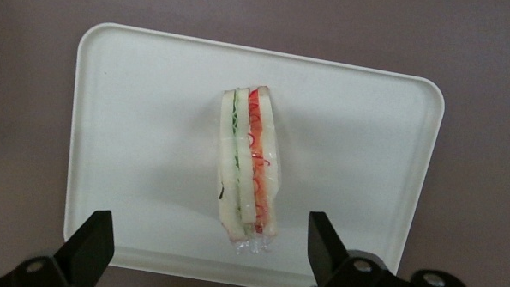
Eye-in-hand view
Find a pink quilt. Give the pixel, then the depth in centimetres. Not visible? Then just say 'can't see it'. can't see it
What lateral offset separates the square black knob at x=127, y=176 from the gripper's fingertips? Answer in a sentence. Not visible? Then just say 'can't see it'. can't see it
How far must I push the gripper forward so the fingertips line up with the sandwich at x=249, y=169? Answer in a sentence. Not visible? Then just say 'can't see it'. In the gripper's forward direction, the gap from the tips to the sandwich at x=249, y=169 measures 13.3 cm.
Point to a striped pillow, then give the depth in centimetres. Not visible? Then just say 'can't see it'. can't see it
